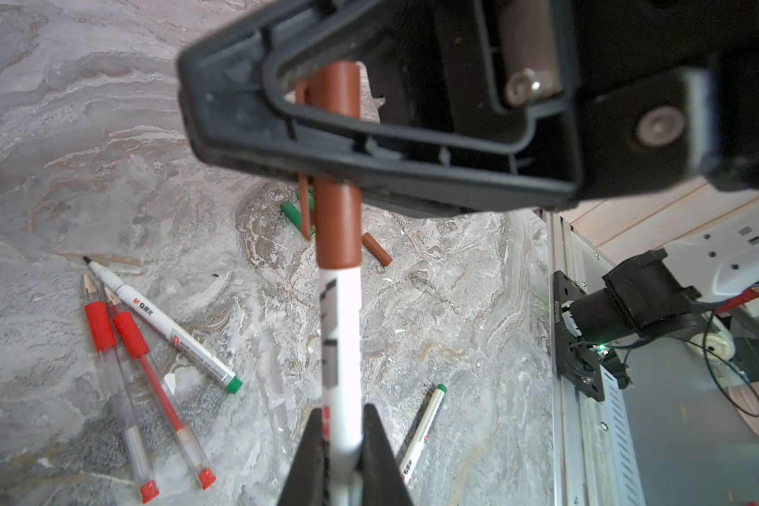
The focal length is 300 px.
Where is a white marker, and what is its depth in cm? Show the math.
Position in the image: (131, 296)
Opposite edges: (83, 256), (239, 389)
Size in pixels = sqrt((239 - 83)^2 + (389 - 256)^2) = 205 px
Physical size: about 13.4 cm
Depth = focal length * physical size / size in pixels = 300 * 13.4 / 205 = 19.6 cm
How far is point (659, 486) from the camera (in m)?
0.357
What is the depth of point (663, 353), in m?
0.541
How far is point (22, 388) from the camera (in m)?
0.162
